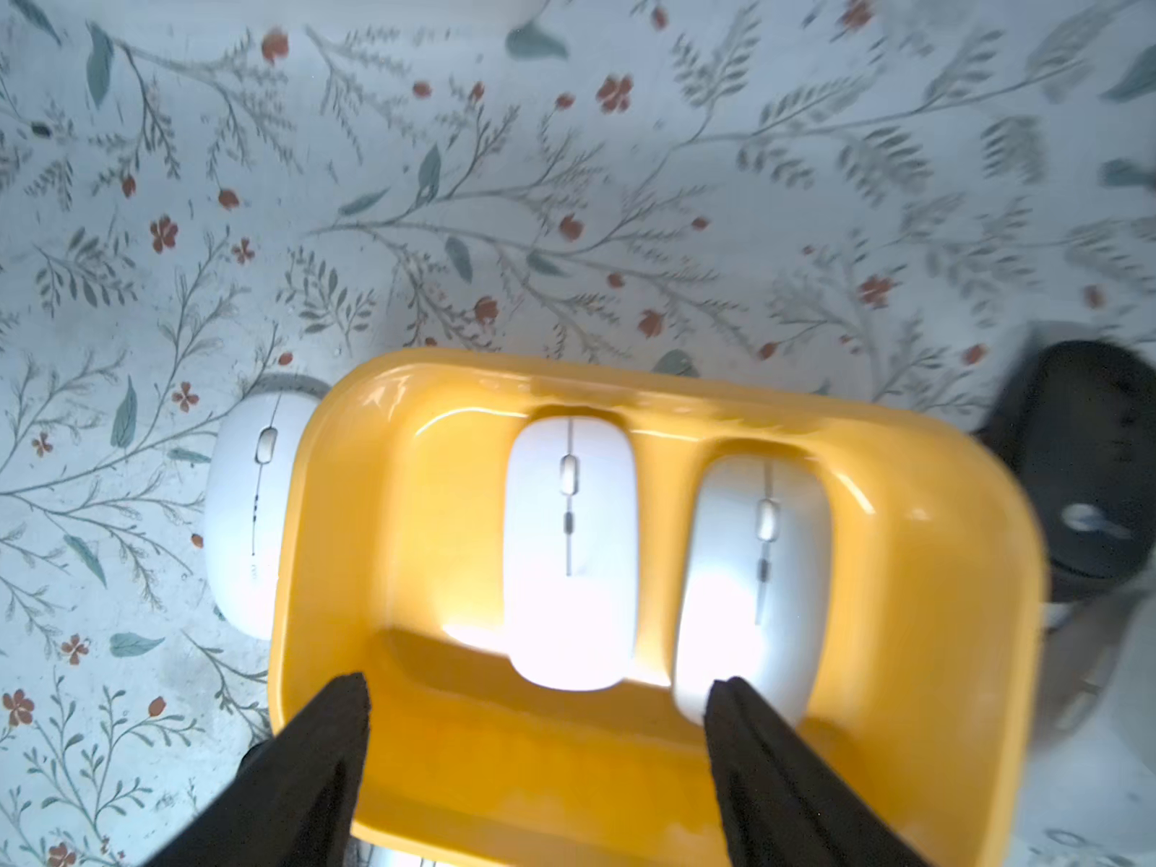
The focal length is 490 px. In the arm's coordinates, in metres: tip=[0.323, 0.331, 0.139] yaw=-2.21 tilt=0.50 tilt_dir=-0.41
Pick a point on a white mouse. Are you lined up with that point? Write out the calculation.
White mouse: pixel (567, 555)
Where the gripper would land: (579, 563)
Offset right in the image ≈ -0.005 m
Offset up in the image ≈ 0.004 m
Image right, in the arm's axes = (cos(yaw), sin(yaw)) = (cos(-2.21), sin(-2.21)) = (-0.597, -0.803)
Image up, in the arm's axes = (-sin(yaw), cos(yaw)) = (0.803, -0.597)
Move = offset right × image right + offset up × image up = -0.005 × (-0.597, -0.803) + 0.004 × (0.803, -0.597) = (0.006, 0.002) m
Goal = tip + move = (0.323, 0.331) + (0.006, 0.002) = (0.329, 0.333) m
Length of the move = √(0.006² + 0.002²) = 0.006 m
Lined up (within 0.02 m)? 0.006 < 0.02, so yes
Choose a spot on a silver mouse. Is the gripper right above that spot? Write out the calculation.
Silver mouse: pixel (753, 578)
Where the gripper would land: (579, 563)
Offset right in the image ≈ 0.069 m
Offset up in the image ≈ -0.004 m
Image right, in the arm's axes = (cos(yaw), sin(yaw)) = (cos(-2.21), sin(-2.21)) = (-0.597, -0.803)
Image up, in the arm's axes = (-sin(yaw), cos(yaw)) = (0.803, -0.597)
Move = offset right × image right + offset up × image up = 0.069 × (-0.597, -0.803) + (-0.004) × (0.803, -0.597) = (-0.044, -0.053) m
Goal = tip + move = (0.323, 0.331) + (-0.044, -0.053) = (0.279, 0.278) m
Length of the move = √((-0.044)² + (-0.053)²) = 0.069 m
Lined up (within 0.02 m)? 0.069 ≥ 0.02, so no
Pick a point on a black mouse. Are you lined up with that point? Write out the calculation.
Black mouse: pixel (1094, 467)
Where the gripper would land: (579, 563)
Offset right in the image ≈ 0.195 m
Offset up in the image ≈ 0.039 m
Image right, in the arm's axes = (cos(yaw), sin(yaw)) = (cos(-2.21), sin(-2.21)) = (-0.597, -0.803)
Image up, in the arm's axes = (-sin(yaw), cos(yaw)) = (0.803, -0.597)
Move = offset right × image right + offset up × image up = 0.195 × (-0.597, -0.803) + 0.039 × (0.803, -0.597) = (-0.085, -0.180) m
Goal = tip + move = (0.323, 0.331) + (-0.085, -0.180) = (0.238, 0.151) m
Length of the move = √((-0.085)² + (-0.180)²) = 0.199 m
Lined up (within 0.02 m)? 0.199 ≥ 0.02, so no
